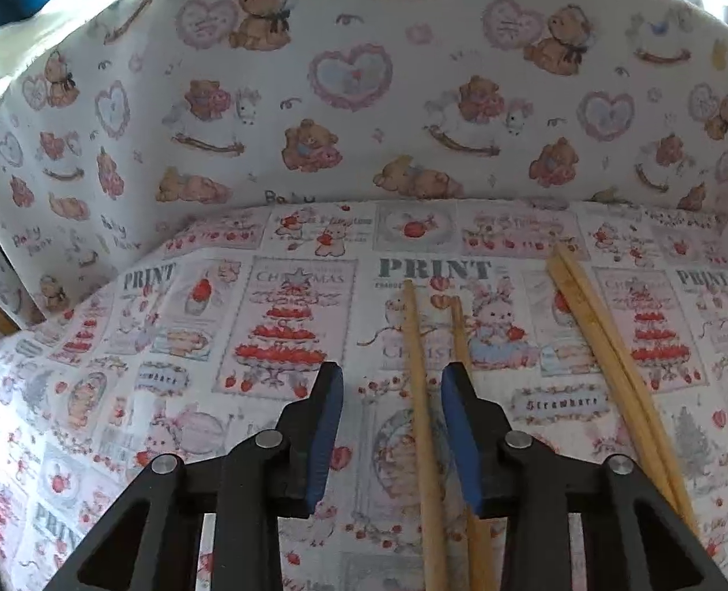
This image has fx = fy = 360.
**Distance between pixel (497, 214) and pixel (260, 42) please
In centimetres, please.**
14.8

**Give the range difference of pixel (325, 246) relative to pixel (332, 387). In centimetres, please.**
7.2

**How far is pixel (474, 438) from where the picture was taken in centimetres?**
7.5

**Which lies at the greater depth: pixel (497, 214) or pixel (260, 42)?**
pixel (497, 214)

